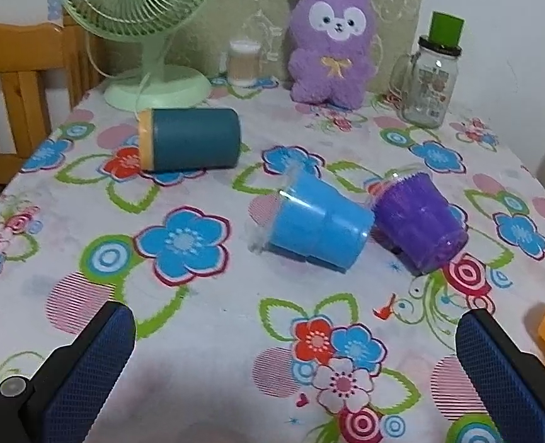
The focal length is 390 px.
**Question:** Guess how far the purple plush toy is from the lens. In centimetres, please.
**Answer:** Around 54.3 cm.

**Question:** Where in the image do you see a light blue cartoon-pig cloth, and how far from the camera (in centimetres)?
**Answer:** I can't spot any light blue cartoon-pig cloth.

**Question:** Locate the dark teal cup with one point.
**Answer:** (x=192, y=139)

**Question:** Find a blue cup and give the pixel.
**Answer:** (x=318, y=224)

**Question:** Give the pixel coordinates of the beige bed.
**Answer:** I can't see the beige bed here.

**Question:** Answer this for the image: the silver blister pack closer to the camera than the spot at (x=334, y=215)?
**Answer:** The camera can't see the silver blister pack from here.

